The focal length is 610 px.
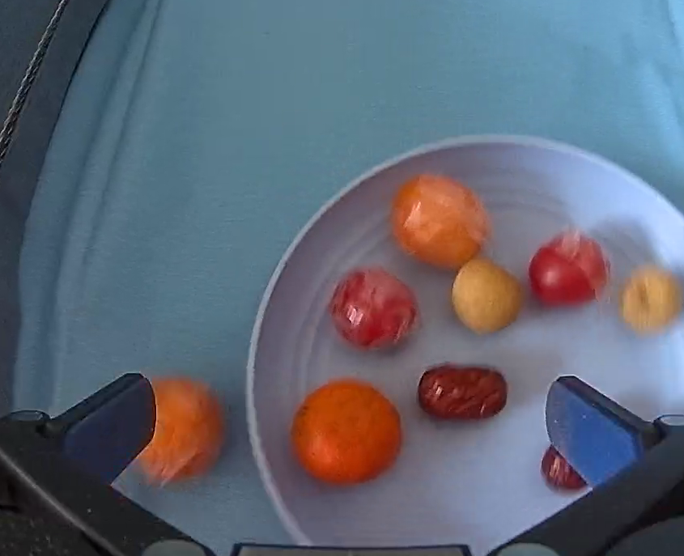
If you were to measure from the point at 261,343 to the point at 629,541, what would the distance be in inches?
6.52

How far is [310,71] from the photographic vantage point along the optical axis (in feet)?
0.930

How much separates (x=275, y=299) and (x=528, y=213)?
11.1 centimetres

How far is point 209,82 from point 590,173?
0.599ft

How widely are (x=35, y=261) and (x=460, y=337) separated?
18.5cm

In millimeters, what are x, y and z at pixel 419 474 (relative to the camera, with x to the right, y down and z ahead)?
(28, 73, 215)

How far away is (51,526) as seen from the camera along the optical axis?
0.064m

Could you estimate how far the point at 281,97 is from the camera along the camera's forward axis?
278 mm

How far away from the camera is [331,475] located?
199 mm

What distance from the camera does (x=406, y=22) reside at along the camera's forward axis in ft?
0.973

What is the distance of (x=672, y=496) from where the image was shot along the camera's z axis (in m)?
0.074

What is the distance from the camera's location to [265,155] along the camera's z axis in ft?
0.870

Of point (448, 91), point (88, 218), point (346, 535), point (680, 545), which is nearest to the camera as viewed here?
point (680, 545)

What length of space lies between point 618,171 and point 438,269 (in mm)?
87

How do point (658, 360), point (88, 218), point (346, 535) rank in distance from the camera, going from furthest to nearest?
point (88, 218), point (658, 360), point (346, 535)

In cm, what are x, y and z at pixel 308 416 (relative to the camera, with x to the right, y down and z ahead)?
(-1.1, 4.7, 20.0)

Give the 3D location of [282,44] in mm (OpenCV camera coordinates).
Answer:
(-31, -118, 289)

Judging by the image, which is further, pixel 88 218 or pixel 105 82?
pixel 105 82

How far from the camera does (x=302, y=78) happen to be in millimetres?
282

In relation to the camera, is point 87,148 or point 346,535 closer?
point 346,535

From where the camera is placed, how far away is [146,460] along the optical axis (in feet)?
0.652

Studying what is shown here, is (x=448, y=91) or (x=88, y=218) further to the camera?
(x=448, y=91)
